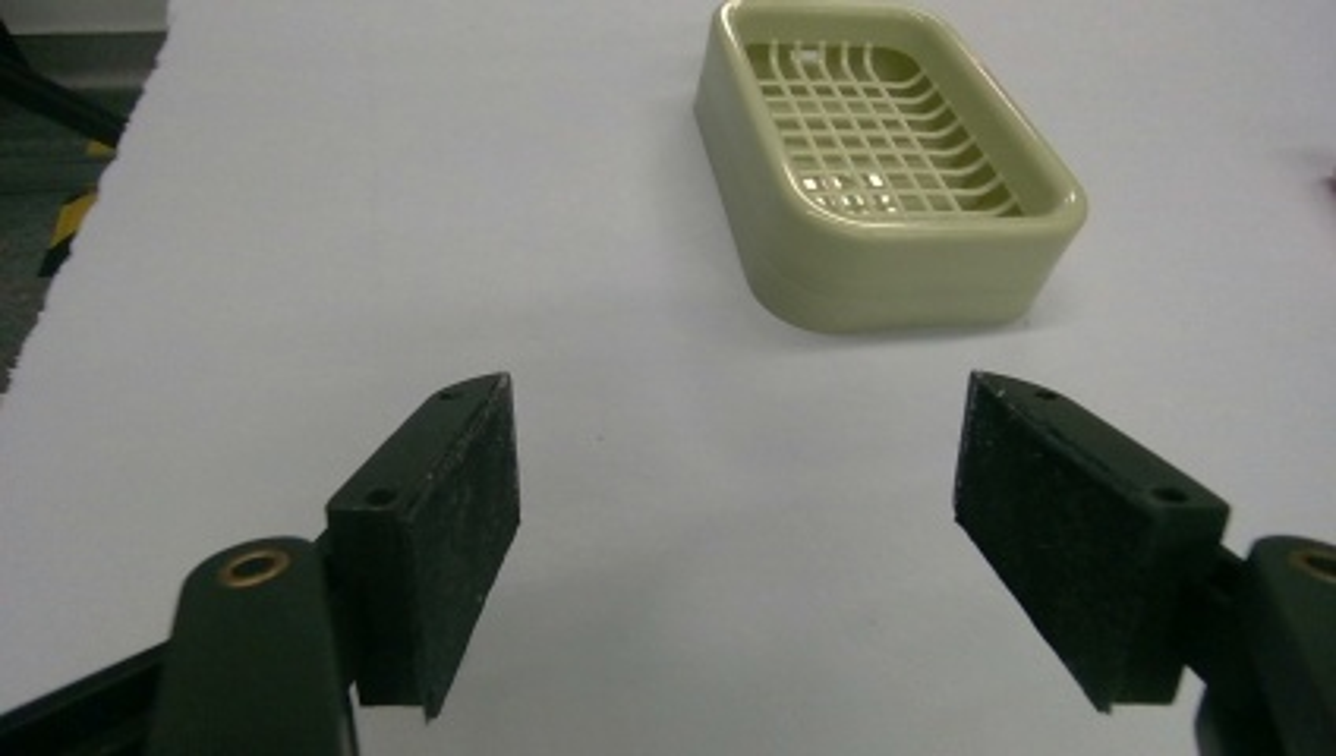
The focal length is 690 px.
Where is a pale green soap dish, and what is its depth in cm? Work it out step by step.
Location: (902, 193)
Endpoints: (713, 165), (1063, 165)
Apparent size = 1063 - 713 = 350 px
True size ≈ 9.8 cm
Depth = focal length × true size / apparent size = 690 × 9.8 / 350 = 19.3 cm
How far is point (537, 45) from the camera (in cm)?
26.0
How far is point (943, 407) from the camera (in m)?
0.173
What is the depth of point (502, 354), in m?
0.170
